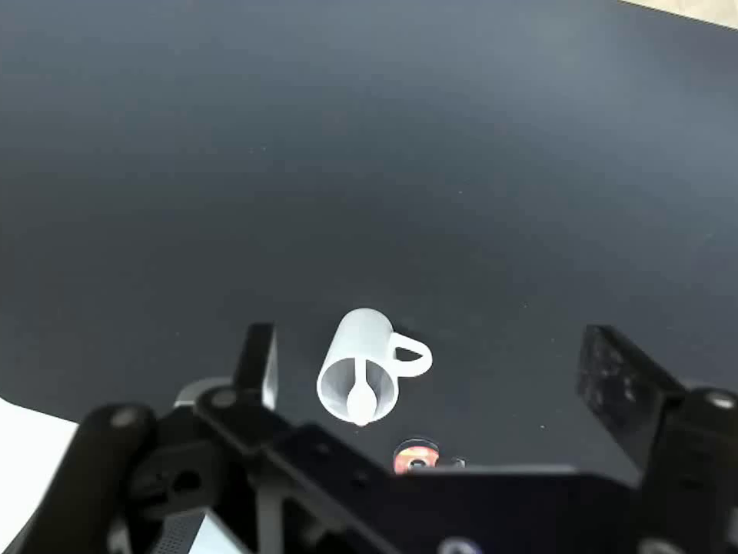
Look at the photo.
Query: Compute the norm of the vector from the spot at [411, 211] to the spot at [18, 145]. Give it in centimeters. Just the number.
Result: 48.2
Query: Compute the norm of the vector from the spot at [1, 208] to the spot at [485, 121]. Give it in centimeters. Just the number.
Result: 60.4
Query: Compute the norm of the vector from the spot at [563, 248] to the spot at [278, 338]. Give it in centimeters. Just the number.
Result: 36.0
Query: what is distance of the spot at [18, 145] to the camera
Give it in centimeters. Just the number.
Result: 65.7
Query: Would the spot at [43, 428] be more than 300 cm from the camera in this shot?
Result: No.
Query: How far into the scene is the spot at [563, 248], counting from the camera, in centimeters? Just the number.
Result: 65.3
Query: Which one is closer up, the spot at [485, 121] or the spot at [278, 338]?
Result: spot at [485, 121]
